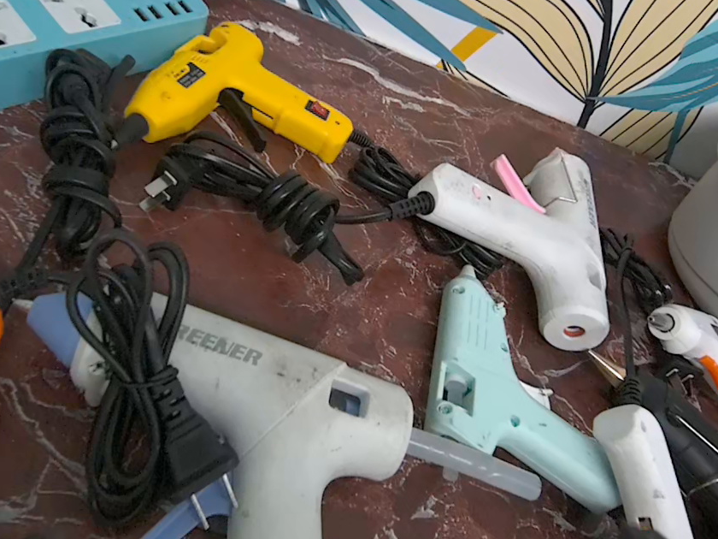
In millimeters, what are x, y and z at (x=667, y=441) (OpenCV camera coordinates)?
(170, 88, 332)

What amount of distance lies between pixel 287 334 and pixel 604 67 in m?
0.416

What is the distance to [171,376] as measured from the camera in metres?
0.207

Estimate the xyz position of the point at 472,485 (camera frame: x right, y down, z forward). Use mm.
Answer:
(56, 100, 298)

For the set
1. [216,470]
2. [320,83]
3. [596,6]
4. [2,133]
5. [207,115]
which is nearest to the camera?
[216,470]

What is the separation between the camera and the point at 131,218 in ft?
0.956

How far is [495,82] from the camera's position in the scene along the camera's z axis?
54.8 centimetres

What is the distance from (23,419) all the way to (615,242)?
374 millimetres

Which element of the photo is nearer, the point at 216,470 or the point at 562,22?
the point at 216,470

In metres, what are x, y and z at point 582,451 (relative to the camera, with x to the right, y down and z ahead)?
(0.113, 0.086, 0.304)

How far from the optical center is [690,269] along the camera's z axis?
45.2 centimetres

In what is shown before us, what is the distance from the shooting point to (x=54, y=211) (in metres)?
0.254

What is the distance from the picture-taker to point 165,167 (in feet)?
0.947

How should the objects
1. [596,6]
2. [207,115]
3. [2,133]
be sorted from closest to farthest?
[2,133]
[207,115]
[596,6]

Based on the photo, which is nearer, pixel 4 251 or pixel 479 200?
pixel 4 251

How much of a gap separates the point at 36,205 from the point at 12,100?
6.3 centimetres

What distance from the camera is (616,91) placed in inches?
21.93

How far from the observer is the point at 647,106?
0.571 metres

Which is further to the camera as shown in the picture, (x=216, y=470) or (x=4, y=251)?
(x=4, y=251)

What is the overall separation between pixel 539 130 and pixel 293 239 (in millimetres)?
303

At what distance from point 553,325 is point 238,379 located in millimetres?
208

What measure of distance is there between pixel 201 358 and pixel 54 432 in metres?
0.066

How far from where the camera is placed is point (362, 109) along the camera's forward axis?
42.1 centimetres
